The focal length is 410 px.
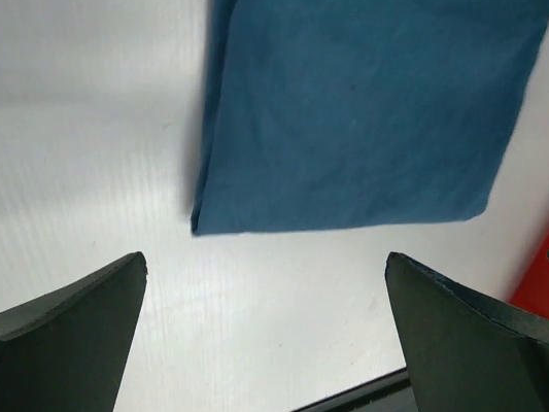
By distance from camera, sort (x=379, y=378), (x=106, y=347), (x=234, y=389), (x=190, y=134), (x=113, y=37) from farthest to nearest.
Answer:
(x=379, y=378) → (x=234, y=389) → (x=190, y=134) → (x=113, y=37) → (x=106, y=347)

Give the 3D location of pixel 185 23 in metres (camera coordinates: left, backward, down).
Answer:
(0.044, -0.203, -0.090)

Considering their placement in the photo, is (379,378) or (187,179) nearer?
(187,179)

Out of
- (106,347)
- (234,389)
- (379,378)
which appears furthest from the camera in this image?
(379,378)

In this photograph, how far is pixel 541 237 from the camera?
441 mm

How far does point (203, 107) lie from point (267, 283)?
0.461ft

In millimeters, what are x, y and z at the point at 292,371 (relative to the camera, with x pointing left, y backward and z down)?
(-15, -368, 152)

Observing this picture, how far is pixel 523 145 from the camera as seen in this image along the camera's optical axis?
13.64 inches

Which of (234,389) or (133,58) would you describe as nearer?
(133,58)

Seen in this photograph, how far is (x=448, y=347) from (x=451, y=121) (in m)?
0.225

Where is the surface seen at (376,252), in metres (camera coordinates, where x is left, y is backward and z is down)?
(-0.083, -0.334, 0.039)

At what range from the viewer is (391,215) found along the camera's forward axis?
310 mm

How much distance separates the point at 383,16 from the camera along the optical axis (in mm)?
234

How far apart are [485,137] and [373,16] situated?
0.138 m

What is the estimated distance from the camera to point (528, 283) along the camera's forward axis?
18.33 inches

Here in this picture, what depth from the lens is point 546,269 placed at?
447 mm

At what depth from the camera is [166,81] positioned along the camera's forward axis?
0.211 meters

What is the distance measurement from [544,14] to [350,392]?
382 mm

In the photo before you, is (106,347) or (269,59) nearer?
(106,347)

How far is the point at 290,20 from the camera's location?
213 mm

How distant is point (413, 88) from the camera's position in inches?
10.32

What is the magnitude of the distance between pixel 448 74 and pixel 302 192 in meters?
0.123

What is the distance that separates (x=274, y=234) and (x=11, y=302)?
163 mm
